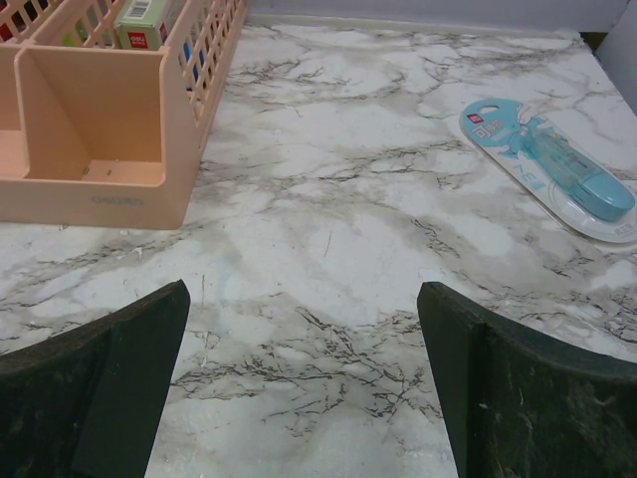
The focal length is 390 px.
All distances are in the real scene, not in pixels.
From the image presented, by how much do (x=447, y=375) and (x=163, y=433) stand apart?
145mm

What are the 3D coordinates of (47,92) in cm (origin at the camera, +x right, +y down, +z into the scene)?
(-16.9, -9.2, 23.9)

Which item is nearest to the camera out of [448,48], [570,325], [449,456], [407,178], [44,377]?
[44,377]

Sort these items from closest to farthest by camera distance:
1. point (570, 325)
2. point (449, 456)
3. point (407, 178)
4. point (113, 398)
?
point (113, 398), point (449, 456), point (570, 325), point (407, 178)

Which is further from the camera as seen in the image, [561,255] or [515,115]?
[515,115]

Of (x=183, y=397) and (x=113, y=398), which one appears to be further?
(x=183, y=397)

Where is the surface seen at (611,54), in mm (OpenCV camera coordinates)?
(335, -215, 446)

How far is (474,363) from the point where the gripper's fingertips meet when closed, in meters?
0.069

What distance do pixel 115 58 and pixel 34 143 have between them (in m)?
0.071

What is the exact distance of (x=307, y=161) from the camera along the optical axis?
0.997 feet

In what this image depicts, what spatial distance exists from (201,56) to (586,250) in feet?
1.029

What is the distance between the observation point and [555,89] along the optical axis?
0.375 meters

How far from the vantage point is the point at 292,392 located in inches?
8.01

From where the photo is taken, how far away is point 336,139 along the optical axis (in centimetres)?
32.0

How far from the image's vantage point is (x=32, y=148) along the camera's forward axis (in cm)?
23.0

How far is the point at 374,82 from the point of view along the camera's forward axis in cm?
37.0

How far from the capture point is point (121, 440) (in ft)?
0.322

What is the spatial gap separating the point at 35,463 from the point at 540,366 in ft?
0.308

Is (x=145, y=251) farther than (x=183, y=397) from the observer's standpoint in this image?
Yes

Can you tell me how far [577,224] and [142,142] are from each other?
0.314 metres

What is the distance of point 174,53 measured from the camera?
0.234 meters

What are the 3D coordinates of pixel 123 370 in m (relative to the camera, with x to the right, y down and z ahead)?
(-0.050, 0.033, 0.099)

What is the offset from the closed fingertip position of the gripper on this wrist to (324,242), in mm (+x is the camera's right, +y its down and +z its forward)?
(10, -17, 110)

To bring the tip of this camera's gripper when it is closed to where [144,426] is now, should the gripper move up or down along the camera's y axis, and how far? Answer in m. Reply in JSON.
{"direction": "down", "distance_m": 0.035}

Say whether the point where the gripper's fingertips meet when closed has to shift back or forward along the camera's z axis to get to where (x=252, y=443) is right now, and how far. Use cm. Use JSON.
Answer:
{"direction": "forward", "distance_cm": 4.0}

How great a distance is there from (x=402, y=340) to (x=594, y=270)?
0.142 metres

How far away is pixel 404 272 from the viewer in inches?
9.77
